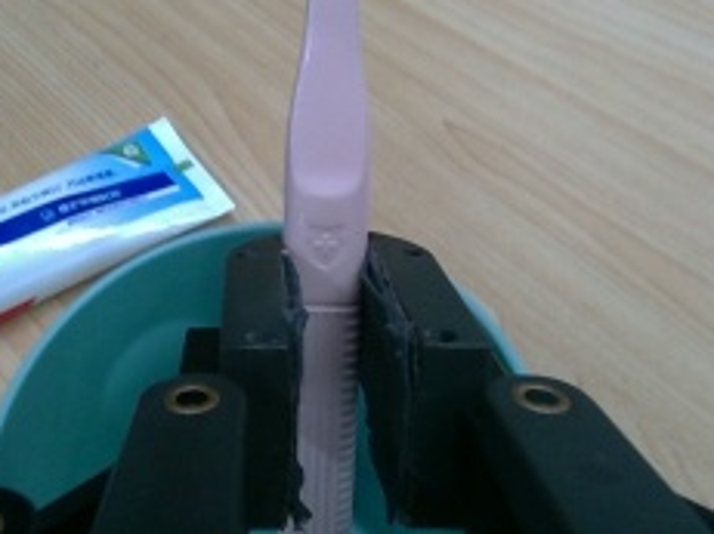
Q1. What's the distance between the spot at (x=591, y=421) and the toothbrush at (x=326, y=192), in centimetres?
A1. about 4.5 centimetres

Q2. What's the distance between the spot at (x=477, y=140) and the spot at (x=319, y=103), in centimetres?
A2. about 18.2 centimetres

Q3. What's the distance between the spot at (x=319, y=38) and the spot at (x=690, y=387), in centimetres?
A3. about 17.0 centimetres

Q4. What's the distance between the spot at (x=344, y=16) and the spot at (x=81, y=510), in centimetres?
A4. about 7.7 centimetres

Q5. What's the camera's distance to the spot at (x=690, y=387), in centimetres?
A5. about 21.5 centimetres

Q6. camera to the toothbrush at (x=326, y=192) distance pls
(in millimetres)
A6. about 96 millimetres

